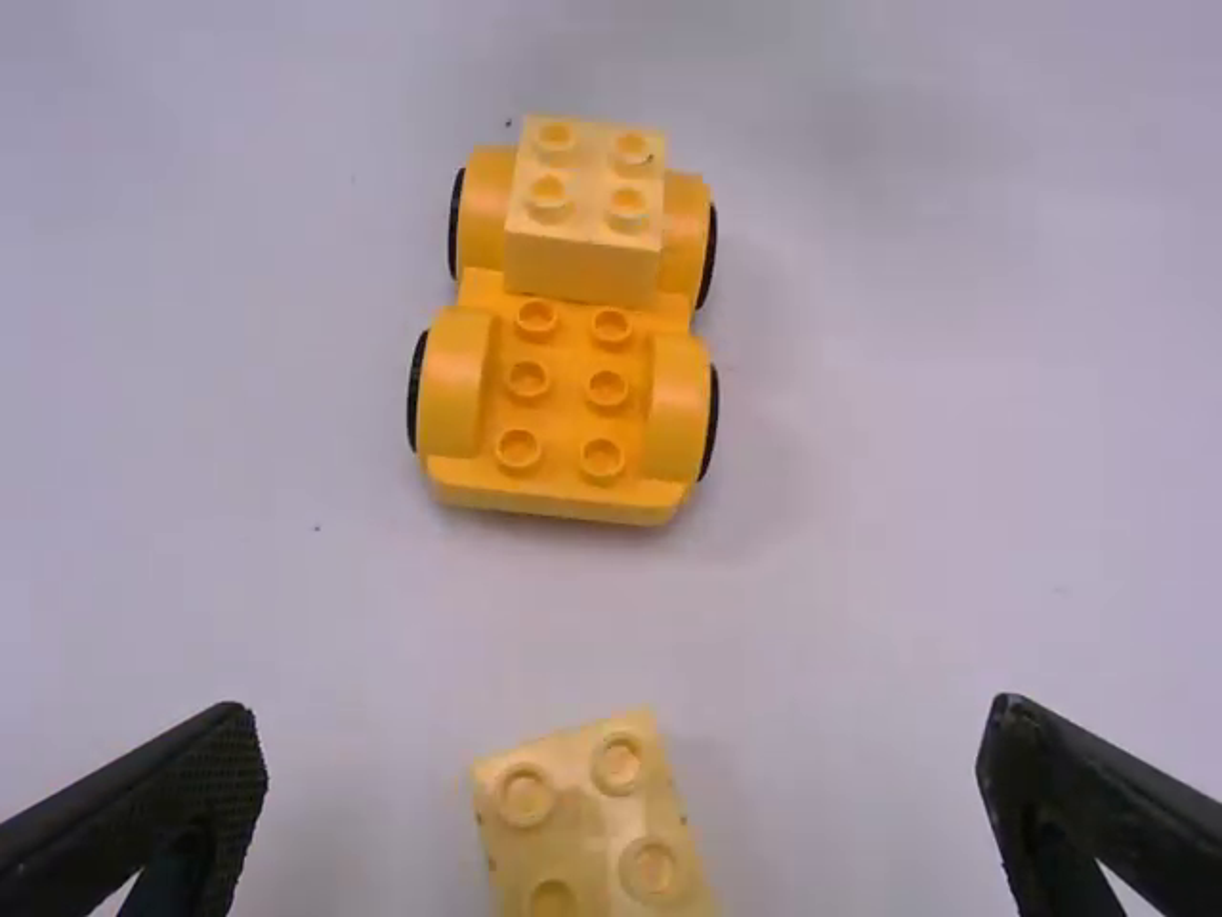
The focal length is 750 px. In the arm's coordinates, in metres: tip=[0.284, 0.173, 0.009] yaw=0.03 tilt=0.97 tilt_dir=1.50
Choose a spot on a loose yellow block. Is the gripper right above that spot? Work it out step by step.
Loose yellow block: at (589, 824)
Spot straight below the gripper: (594, 771)
Gap right in the picture ~ 0.000 m
Gap up in the picture ~ -0.008 m
Picture right, in the arm's axes = (cos(yaw), sin(yaw)) = (cos(0.03), sin(0.03)) = (1.000, 0.030)
Picture up, in the arm's axes = (-sin(yaw), cos(yaw)) = (-0.030, 1.000)
Move = gap right * picture right + gap up * picture up = 0.000 * (1.000, 0.030) + (-0.008) * (-0.030, 1.000) = (0.000, -0.008) m
Goal = tip + move = (0.284, 0.173) + (0.000, -0.008) = (0.284, 0.165) m
Length of the move = sqrt(0.000**2 + (-0.008)**2) = 0.008 m
Lined up (within 0.02 m)? 0.008 < 0.02, so yes
